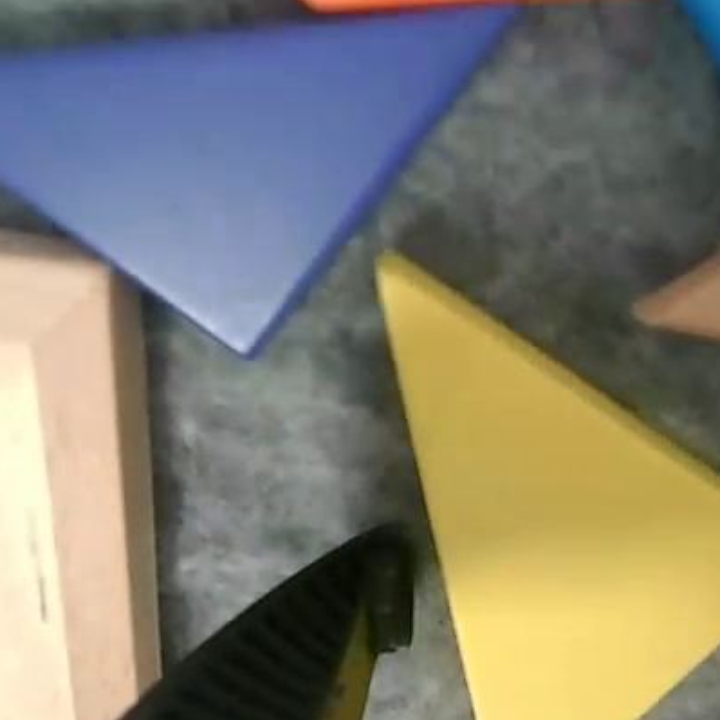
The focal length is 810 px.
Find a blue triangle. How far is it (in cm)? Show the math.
Location: (217, 161)
Opposite edges: (195, 35), (231, 347)
Size in the image = √((231 − 195)² + (347 − 35)²) = 314 px
Real size ≈ 3.3 cm
Depth = focal length × real size ÷ size in the image = 810 × 3.3 ÷ 314 = 8.5 cm
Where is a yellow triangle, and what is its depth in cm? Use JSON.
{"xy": [603, 558], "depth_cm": 11.0}
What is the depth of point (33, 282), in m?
0.092
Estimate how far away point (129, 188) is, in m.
0.088
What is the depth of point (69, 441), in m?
0.100
